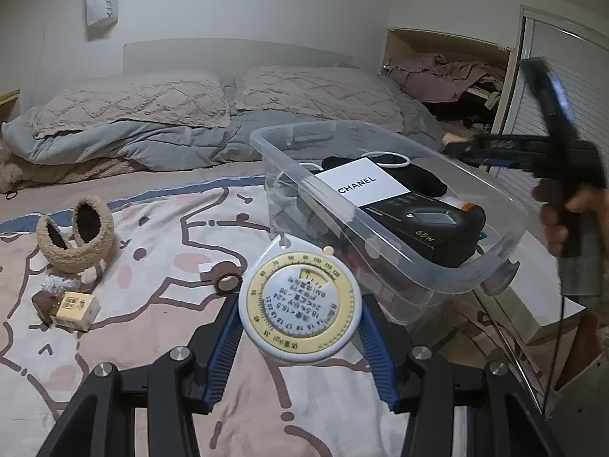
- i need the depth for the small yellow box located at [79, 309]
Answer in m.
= 0.270
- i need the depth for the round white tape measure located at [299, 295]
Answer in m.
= 0.107
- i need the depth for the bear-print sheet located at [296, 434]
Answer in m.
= 0.221
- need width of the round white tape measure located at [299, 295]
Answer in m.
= 0.050
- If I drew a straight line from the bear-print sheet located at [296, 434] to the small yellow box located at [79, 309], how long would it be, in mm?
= 319
